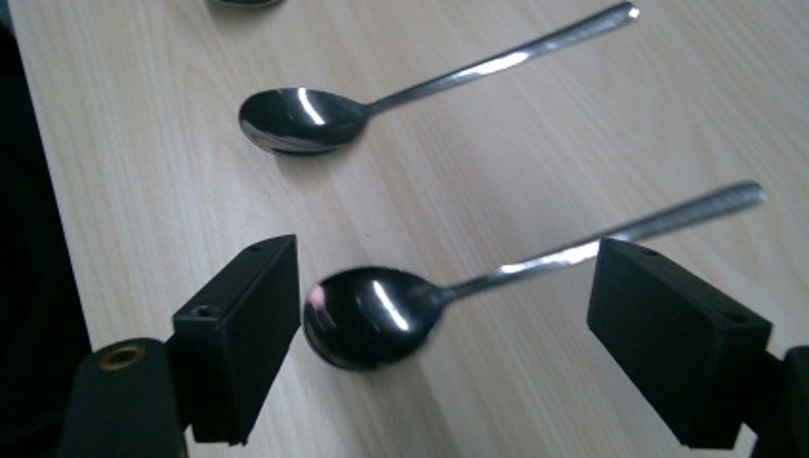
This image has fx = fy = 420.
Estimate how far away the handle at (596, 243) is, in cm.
17.3
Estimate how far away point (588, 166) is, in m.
0.172
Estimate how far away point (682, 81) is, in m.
0.184
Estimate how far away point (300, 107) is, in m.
0.162
